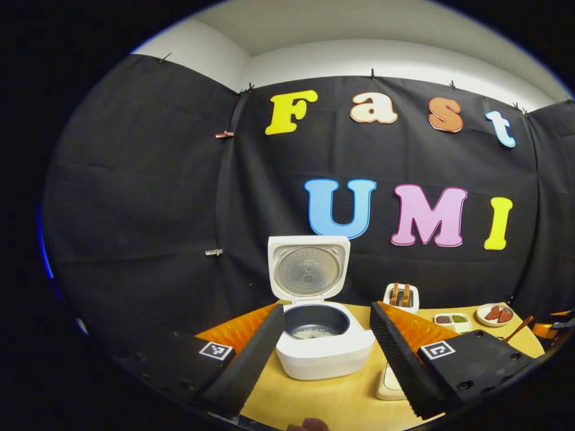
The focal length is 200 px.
- the point at (465, 254) depth estimate: 0.570 m
- which farther the point at (353, 137) vs the point at (336, 307): The point at (353, 137)
- estimated depth of the point at (245, 185): 1.004 m
